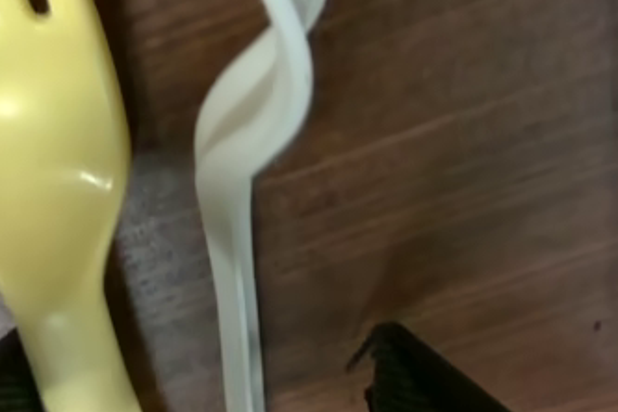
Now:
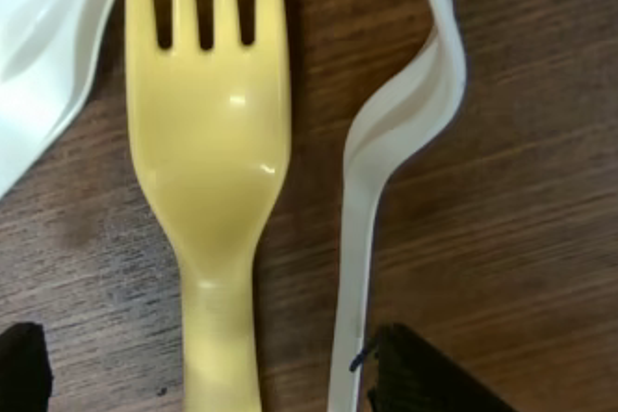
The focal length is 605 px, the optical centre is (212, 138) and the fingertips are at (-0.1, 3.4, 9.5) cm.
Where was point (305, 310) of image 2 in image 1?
[191, 323]
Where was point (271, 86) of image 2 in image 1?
[86, 71]
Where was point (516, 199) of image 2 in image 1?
[435, 183]
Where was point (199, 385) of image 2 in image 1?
out of view
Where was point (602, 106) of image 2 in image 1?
[536, 65]
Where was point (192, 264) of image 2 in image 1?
[26, 300]
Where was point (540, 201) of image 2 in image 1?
[465, 182]
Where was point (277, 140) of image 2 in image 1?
[108, 142]
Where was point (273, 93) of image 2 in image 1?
[90, 81]
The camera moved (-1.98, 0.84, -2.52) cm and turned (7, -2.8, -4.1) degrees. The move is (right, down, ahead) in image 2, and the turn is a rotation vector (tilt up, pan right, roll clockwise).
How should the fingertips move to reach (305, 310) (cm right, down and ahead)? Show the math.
In image 1: (191, 323)
Lens distortion: small
With the camera's turn undone = (191, 323) rotated by (-7, 2.8, 4.1) degrees = (204, 406)
Shift in x = 204 - 305 = -101 px
Pixels from centre = 204 - 212 = -8 px
Depth = (focal length * move right - pixels from centre * move ahead) / shift = (605 * (-1.98) - (-8) * (-2.52)) / (-101) = (-1197.9 - 20.16) / (-101) = -1218.06 / (-101) = 12.1 cm
Right of the camera = (x - centre x) * depth / focal length = (305 - 212) * 12.1 / 605 = 1.9 cm
Down from the camera = (y - centre y) * depth / focal length = (310 - 138) * 12.1 / 605 = 3.4 cm
From the fingertips = (right, down, depth) - fingertips = (1.9, 3.4, 12.1) - (-0.1, 3.4, 9.5) = (2.0, 0.0, 2.6) cm
Between the fingers? no
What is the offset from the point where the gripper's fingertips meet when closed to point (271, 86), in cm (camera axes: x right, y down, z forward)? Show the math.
In image 1: (86, 71)
Lens distortion: small
With the camera's turn undone = (86, 71) rotated by (-7, 2.8, 4.1) degrees = (120, 138)
Shift in x = 120 - 271 = -151 px
Pixels from centre = 120 - 212 = -92 px
Depth = (focal length * move right - pixels from centre * move ahead) / shift = (605 * (-1.98) - (-92) * (-2.52)) / (-151) = (-1197.9 - 231.84) / (-151) = -1429.74 / (-151) = 9.5 cm
Right of the camera = (x - centre x) * depth / focal length = (271 - 212) * 9.5 / 605 = 0.9 cm
Down from the camera = (y - centre y) * depth / focal length = (86 - 138) * 9.5 / 605 = -0.8 cm
From the fingertips = (right, down, depth) - fingertips = (0.9, -0.8, 9.5) - (-0.1, 3.4, 9.5) = (1.0, -4.2, 0.0) cm
Between the fingers? no
